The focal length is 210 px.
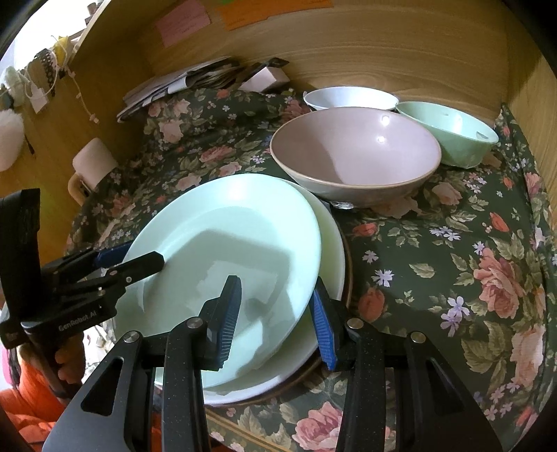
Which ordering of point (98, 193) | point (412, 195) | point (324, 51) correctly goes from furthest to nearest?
point (98, 193), point (324, 51), point (412, 195)

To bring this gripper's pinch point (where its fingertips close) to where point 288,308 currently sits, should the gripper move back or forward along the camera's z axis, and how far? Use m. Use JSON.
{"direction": "back", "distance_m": 0.024}

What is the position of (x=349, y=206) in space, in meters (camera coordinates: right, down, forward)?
(0.059, -0.019, 0.156)

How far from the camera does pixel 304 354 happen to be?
0.316ft

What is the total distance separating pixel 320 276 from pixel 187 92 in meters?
0.366

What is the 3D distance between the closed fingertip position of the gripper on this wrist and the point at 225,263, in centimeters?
4.8

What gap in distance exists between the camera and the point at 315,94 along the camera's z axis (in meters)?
0.300

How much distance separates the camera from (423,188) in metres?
0.178

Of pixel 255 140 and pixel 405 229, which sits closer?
pixel 405 229

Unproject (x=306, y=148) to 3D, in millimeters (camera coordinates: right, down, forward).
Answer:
(37, -88, 218)

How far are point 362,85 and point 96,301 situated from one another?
0.449m

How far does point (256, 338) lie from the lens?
105 millimetres

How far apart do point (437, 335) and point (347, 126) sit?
226mm

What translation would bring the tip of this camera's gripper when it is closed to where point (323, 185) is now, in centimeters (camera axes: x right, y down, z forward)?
(3.2, -6.6, 0.5)

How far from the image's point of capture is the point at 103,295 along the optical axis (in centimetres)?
10.5

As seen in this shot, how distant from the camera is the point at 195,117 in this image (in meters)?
0.321

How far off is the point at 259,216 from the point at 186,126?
0.923 ft

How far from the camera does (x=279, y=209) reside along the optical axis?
0.161m

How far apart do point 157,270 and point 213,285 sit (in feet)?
0.203

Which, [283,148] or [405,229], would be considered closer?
[405,229]

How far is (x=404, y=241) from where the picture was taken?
0.473 ft

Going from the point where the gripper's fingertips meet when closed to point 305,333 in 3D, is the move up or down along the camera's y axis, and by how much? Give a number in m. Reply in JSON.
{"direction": "down", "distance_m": 0.018}

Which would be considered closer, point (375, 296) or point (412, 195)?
point (375, 296)

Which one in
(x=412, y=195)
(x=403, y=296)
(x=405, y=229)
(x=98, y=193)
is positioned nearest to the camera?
(x=403, y=296)

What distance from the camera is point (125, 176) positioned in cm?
34.9

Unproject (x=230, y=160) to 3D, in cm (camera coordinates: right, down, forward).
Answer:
(-6.3, -10.4, 30.3)

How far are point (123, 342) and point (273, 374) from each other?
2.91 inches
